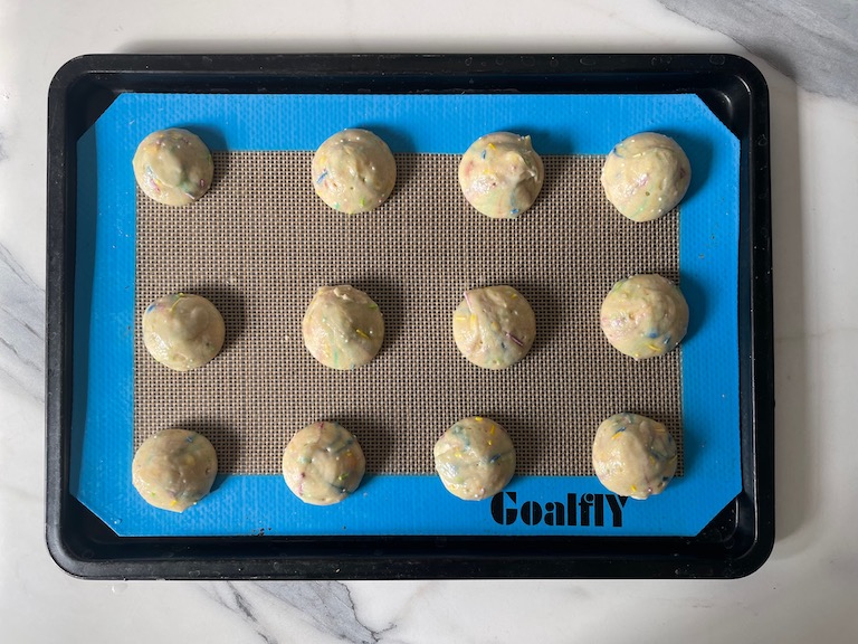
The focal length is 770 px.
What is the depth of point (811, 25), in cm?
49.3
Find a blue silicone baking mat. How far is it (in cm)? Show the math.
Pixel: (422, 139)
Edges: (76, 312), (735, 318)
Size in the image = √((735 - 76)² + (318 - 312)²) = 659 px
Actual size ≈ 40.7 cm
Depth = focal length × actual size / size in the image = 770 × 40.7 / 659 = 47.6 cm
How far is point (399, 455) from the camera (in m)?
0.472
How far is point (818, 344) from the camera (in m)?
0.487
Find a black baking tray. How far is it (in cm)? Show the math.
Pixel: (426, 557)
Edges: (51, 316), (772, 333)
Size in the image = √((772 - 51)² + (333 - 316)²) = 721 px
Actual size ≈ 43.6 cm
Depth = focal length × actual size / size in the image = 770 × 43.6 / 721 = 46.6 cm
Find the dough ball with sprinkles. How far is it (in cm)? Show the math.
Pixel: (646, 176)
Edges: (613, 205), (679, 147)
Size in the image = √((679 - 613)² + (205 - 147)²) = 88 px
Actual size ≈ 5.3 cm
Depth = focal length × actual size / size in the image = 770 × 5.3 / 88 = 46.4 cm
